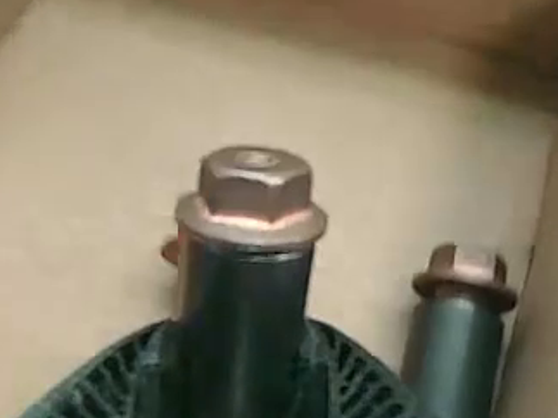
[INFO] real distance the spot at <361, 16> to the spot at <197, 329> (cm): 12.1
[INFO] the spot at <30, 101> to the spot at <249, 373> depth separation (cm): 8.9
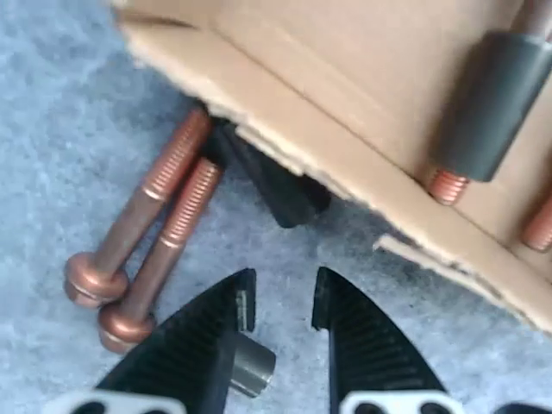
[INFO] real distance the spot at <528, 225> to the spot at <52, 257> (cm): 15.6
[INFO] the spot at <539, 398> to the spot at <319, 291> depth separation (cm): 4.3
